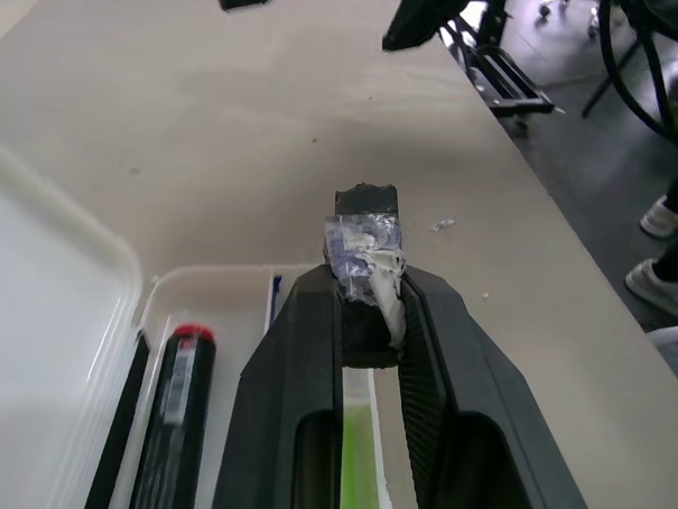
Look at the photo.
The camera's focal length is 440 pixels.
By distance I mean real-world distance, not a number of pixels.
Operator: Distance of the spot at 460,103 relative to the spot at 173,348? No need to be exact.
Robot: 27 cm
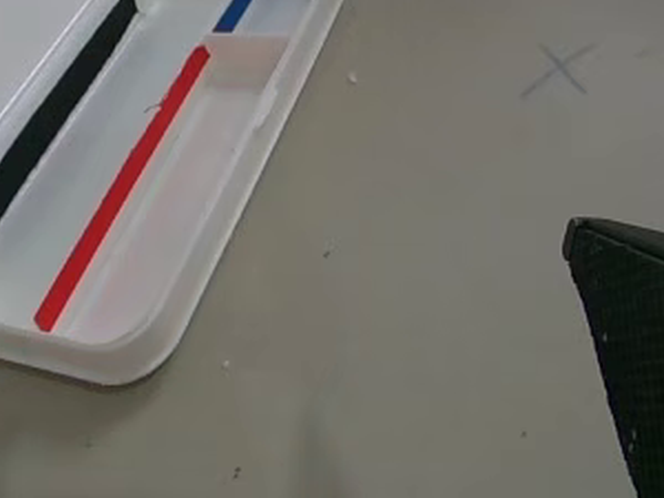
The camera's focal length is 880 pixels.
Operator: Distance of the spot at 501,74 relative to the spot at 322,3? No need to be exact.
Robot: 6 cm
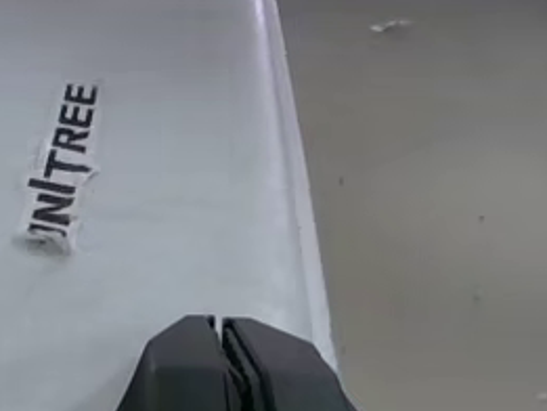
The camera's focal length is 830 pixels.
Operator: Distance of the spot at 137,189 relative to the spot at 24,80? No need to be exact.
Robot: 4 cm
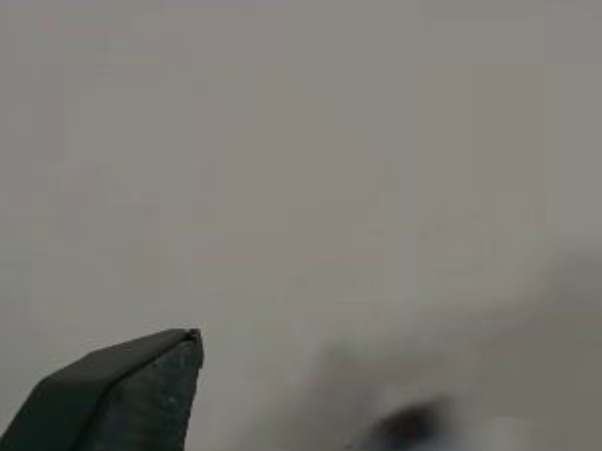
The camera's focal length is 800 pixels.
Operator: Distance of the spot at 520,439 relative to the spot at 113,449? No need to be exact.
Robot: 8 cm
